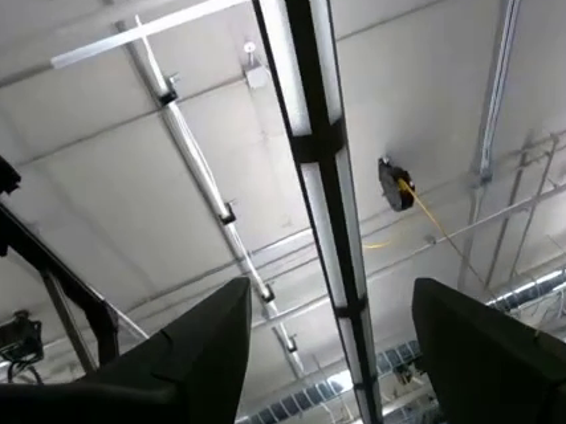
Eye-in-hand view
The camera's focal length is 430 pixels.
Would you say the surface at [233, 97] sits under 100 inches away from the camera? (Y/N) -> Y
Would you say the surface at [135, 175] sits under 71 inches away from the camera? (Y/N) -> N
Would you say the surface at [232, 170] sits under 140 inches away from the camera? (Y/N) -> Y
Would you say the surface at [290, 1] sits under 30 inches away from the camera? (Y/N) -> N
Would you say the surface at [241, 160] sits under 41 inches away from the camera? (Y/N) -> N
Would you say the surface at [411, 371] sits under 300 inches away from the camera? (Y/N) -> Y
